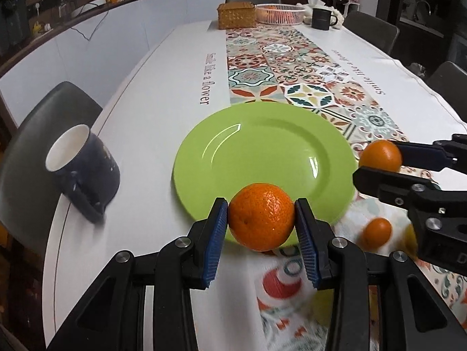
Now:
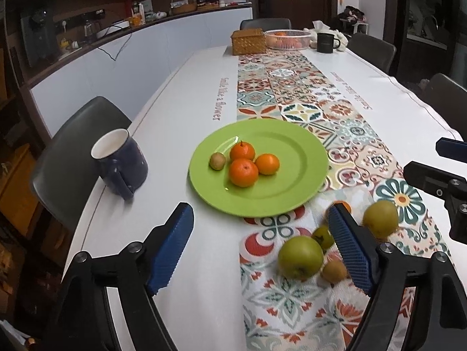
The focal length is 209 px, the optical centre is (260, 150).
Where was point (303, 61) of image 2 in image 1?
[299, 37]
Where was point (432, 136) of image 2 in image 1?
[446, 128]
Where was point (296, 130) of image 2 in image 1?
[308, 118]
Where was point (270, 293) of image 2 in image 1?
[303, 342]
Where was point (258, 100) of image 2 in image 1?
[254, 79]
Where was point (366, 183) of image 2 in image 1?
hidden
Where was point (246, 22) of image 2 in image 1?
out of view
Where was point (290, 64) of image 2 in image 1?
[285, 39]
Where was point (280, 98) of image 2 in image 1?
[280, 77]
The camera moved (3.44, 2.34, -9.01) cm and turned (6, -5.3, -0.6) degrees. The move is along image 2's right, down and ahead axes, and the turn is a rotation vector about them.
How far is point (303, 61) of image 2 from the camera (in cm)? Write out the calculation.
In image 1: (299, 37)
Lens distortion: too large to triangulate
Depth ≈ 78.0 cm
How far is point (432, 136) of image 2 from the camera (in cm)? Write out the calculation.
In image 1: (446, 128)
Lens distortion: too large to triangulate
Depth ≈ 37.9 cm
